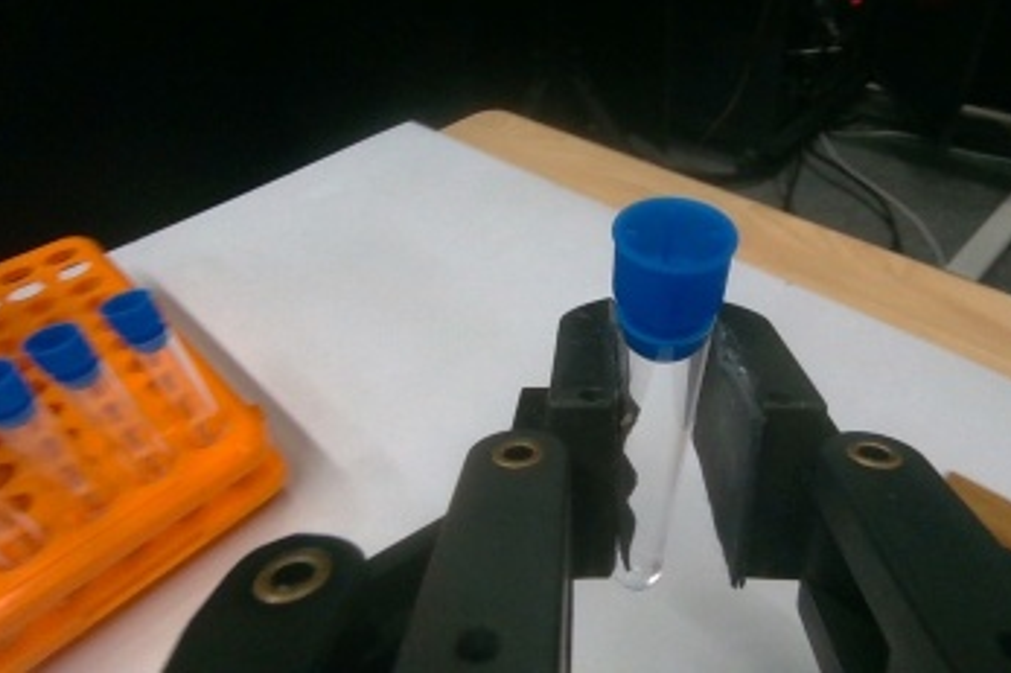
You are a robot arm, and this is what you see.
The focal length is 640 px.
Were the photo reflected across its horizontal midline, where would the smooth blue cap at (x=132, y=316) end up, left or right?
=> Left
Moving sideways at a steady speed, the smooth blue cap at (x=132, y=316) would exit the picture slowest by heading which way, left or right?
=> Right
